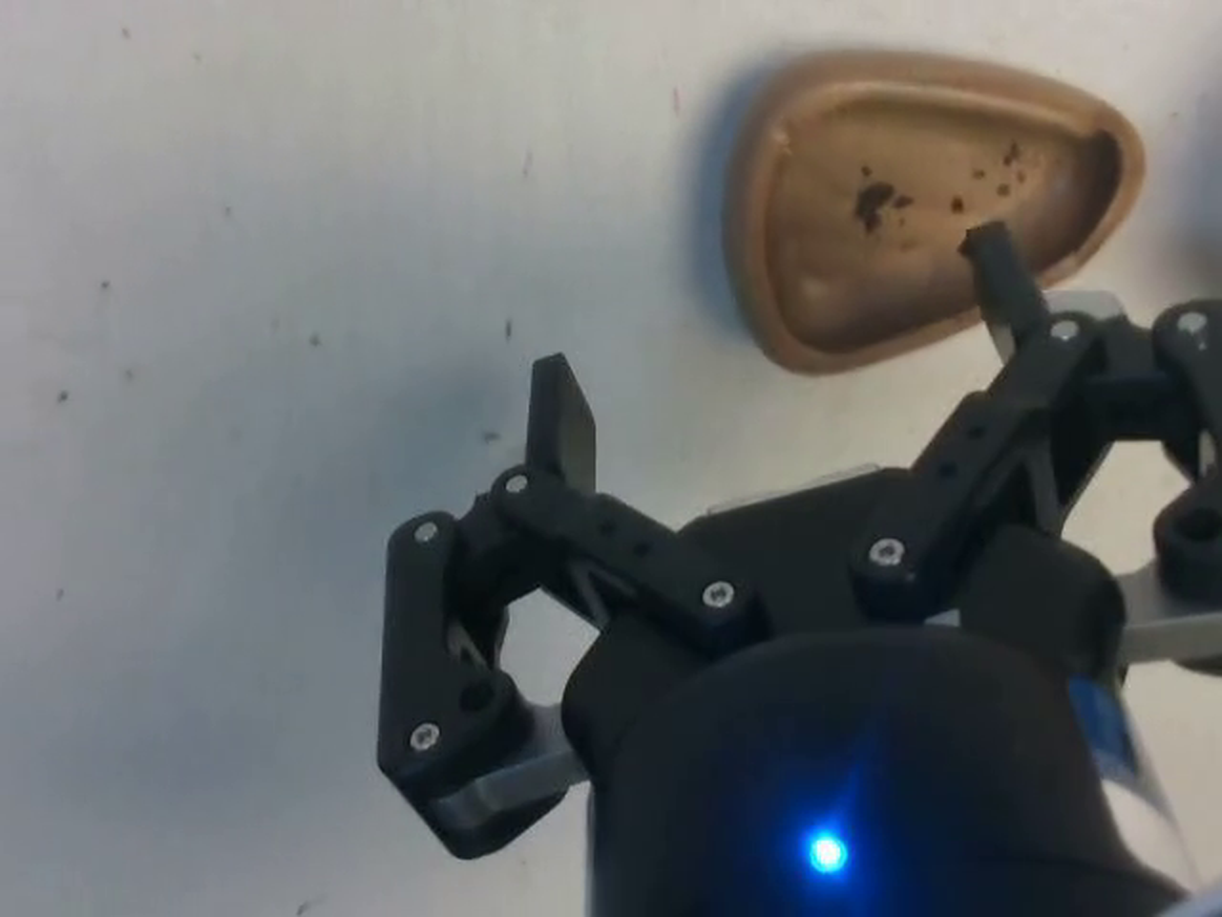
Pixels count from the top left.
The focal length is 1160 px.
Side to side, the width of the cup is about 7.0 cm.
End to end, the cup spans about 9.8 cm.
